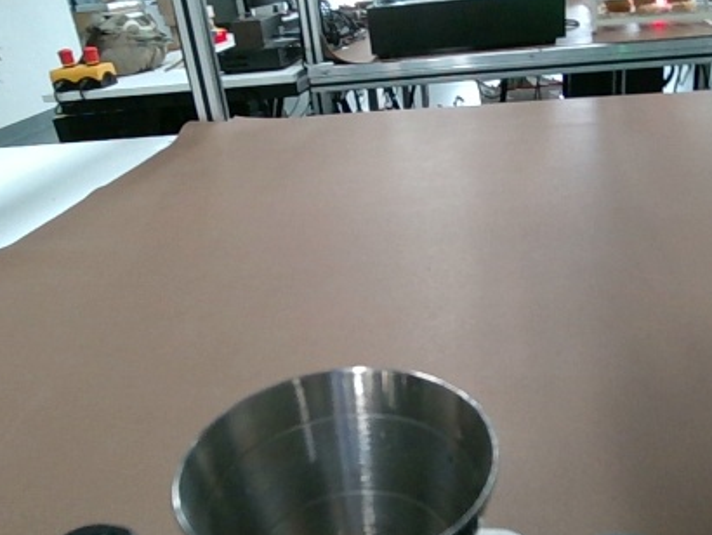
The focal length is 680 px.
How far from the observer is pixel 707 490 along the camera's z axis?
29.2cm

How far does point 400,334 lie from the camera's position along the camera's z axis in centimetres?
45.8

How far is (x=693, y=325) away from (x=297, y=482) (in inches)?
13.28

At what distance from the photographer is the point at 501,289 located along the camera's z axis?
0.496 m

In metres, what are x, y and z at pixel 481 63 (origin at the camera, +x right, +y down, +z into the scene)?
(0.298, -0.481, 1.564)

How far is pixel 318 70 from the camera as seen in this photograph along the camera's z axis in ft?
5.484

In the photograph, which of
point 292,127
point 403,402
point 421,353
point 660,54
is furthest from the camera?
point 660,54

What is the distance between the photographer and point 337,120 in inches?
42.22

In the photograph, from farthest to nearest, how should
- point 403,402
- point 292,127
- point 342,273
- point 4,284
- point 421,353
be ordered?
point 292,127, point 4,284, point 342,273, point 421,353, point 403,402

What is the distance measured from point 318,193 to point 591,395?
1.484 feet

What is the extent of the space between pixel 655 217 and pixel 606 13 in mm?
1382

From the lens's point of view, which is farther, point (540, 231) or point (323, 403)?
point (540, 231)

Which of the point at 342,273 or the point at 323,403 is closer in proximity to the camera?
the point at 323,403

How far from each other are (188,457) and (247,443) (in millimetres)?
19

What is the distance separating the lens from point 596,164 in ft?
2.392

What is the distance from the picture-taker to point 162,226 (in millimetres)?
724

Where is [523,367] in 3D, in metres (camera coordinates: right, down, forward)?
(0.102, 0.061, 0.400)

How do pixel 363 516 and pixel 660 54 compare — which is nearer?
pixel 363 516

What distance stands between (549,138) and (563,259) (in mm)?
365

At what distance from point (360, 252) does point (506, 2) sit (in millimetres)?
1206

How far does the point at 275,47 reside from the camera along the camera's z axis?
1759 mm

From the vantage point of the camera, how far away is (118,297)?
0.577 m

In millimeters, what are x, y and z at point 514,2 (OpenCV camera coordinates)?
(378, -629, 1566)
